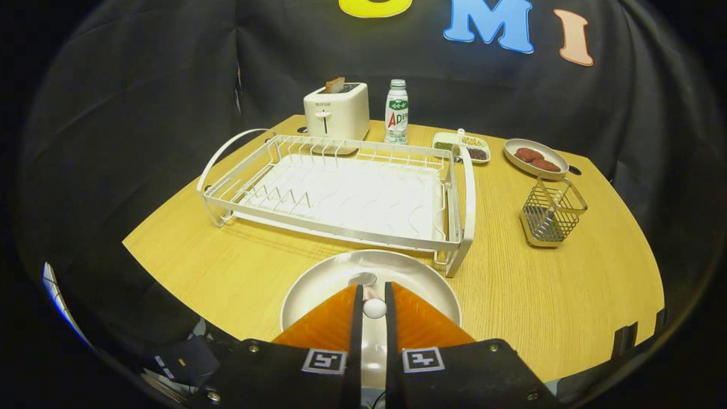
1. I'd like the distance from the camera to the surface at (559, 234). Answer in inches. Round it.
~12 inches.
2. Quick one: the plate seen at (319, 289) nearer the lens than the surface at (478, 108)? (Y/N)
Y.
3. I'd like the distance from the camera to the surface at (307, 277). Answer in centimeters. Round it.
~27 centimeters.
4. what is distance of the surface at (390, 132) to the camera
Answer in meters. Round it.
~0.57 meters.
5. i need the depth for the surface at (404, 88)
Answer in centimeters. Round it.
~50 centimeters.
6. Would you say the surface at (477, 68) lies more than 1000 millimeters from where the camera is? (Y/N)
N.
